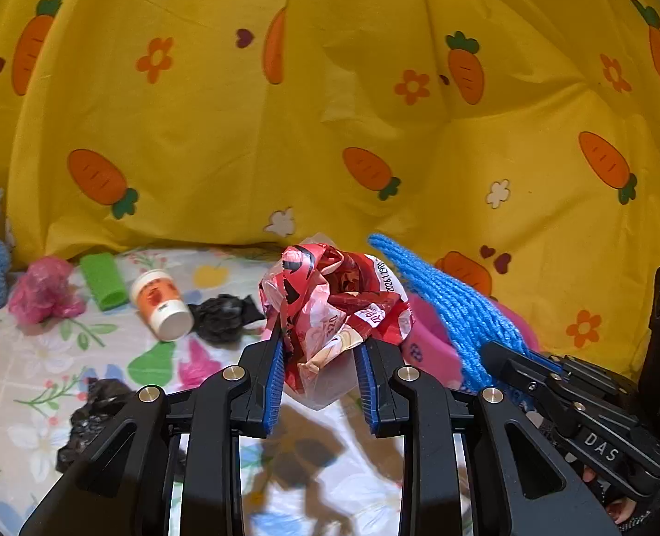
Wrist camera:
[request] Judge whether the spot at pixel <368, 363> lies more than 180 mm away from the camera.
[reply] no
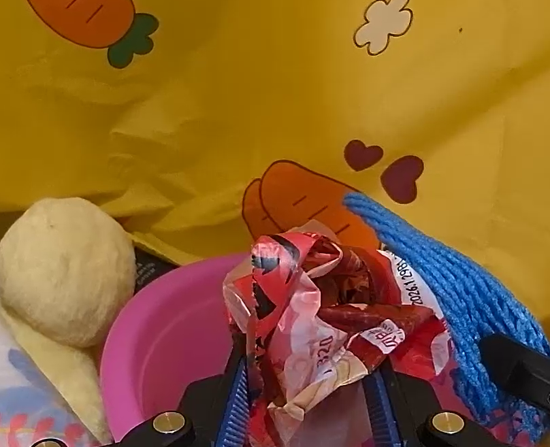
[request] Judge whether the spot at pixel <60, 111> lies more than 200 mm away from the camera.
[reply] yes
